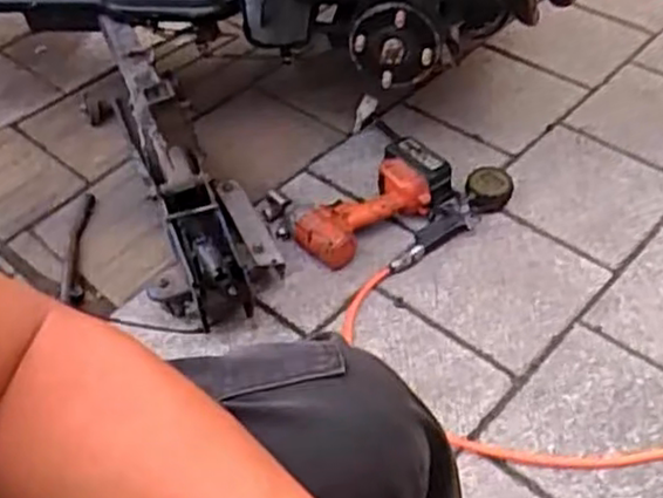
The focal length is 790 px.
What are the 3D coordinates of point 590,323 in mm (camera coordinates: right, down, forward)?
(342, 99, 1050)

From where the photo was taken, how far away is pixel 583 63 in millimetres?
1421

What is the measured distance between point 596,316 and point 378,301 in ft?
0.95

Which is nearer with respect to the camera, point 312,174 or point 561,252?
point 561,252

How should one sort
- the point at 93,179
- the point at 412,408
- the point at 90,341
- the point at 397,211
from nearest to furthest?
the point at 90,341
the point at 412,408
the point at 397,211
the point at 93,179

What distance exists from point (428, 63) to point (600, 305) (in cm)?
41.3

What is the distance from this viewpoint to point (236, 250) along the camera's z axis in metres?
1.10

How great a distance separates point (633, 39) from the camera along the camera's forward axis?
4.840 ft

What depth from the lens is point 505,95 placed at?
4.540ft

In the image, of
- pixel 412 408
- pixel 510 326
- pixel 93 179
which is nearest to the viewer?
pixel 412 408

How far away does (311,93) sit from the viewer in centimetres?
132.8

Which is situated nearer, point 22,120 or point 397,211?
point 397,211

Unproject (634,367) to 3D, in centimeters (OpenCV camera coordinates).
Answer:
(38.2, 14.9, 100.7)

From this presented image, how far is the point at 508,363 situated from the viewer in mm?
1017

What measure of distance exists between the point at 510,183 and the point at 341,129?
30.6 centimetres

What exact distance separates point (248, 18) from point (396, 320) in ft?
1.61

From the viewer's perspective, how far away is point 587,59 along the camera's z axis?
1.43 metres

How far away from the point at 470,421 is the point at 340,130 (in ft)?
1.91

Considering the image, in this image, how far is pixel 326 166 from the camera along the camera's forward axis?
1289 millimetres

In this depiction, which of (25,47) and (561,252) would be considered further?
(25,47)

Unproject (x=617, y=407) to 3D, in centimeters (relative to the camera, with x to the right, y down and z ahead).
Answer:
(34.7, 19.2, 96.8)

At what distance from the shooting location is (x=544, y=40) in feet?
4.73

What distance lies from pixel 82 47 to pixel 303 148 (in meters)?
0.45
